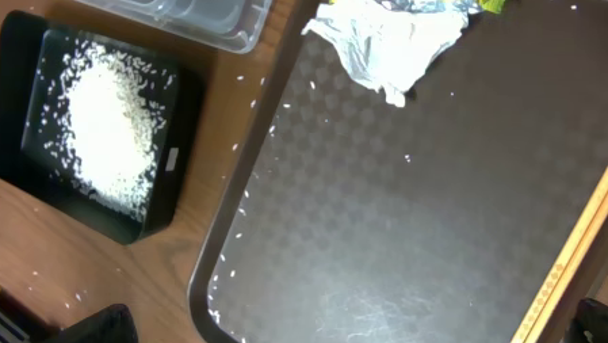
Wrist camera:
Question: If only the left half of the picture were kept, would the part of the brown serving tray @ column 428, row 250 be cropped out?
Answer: yes

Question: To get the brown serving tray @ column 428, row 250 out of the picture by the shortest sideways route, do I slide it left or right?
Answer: right

